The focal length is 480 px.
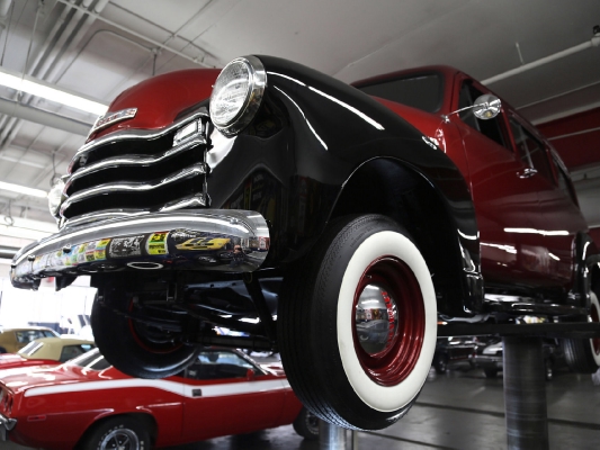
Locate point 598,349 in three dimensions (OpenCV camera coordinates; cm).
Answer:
(245, 102, 396)

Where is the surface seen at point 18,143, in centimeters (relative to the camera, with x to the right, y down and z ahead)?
(-579, -168, 997)

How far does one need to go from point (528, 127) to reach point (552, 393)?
8775mm

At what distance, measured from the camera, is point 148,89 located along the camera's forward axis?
1.86 m

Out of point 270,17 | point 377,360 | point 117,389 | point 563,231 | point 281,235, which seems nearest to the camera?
point 281,235

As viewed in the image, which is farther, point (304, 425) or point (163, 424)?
point (304, 425)

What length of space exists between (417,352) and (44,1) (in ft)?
18.5

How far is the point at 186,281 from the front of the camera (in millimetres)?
1617

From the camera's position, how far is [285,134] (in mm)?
1374

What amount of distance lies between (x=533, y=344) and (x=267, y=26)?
14.0ft

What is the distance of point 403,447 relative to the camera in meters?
5.75

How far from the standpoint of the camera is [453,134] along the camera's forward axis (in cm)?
223

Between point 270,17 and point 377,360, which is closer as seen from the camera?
point 377,360

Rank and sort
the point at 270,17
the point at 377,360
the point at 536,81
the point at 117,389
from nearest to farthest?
the point at 377,360
the point at 117,389
the point at 270,17
the point at 536,81

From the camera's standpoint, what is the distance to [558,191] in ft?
10.8

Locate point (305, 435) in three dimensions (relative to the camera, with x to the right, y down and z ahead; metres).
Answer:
(0.07, 2.67, 6.11)

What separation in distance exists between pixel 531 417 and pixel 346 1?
13.7ft

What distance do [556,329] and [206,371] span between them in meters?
3.58

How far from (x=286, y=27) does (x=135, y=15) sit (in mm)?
1706

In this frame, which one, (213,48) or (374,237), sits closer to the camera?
(374,237)

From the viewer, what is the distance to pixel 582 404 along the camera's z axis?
878 cm

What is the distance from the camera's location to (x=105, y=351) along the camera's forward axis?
2382mm

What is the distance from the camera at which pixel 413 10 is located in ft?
16.9
